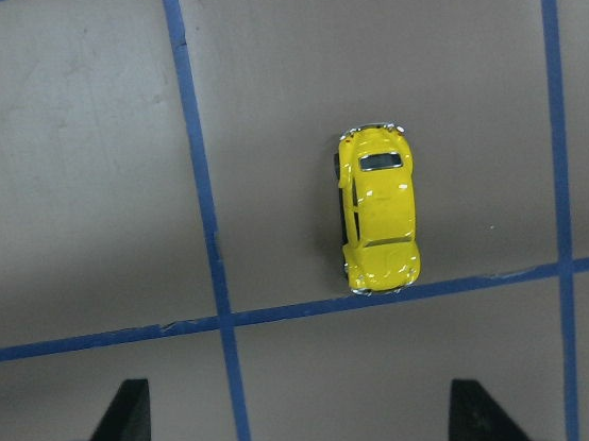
Can the hand, opened 70 mm, get around the car near [373, 159]? (yes/no)
Yes
What's the range from the camera to the car near [373, 159] (mm)?
305
Give me the longest visible dimension of the car near [373, 159]. I need it in mm.
109
